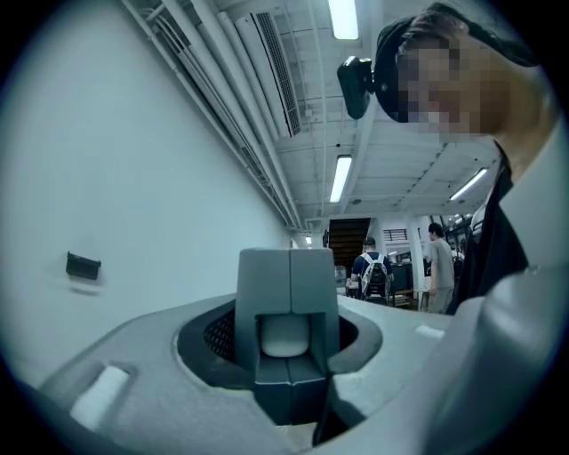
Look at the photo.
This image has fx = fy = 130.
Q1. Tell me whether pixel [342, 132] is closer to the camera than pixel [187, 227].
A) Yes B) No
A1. B)

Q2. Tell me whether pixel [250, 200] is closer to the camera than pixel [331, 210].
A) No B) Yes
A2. B)

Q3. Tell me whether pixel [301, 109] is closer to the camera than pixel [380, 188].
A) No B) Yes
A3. B)

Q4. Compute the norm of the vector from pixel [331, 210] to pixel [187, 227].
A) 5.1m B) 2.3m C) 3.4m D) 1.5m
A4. C)

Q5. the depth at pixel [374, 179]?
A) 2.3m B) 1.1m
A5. A)

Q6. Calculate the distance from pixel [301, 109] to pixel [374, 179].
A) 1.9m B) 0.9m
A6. A)

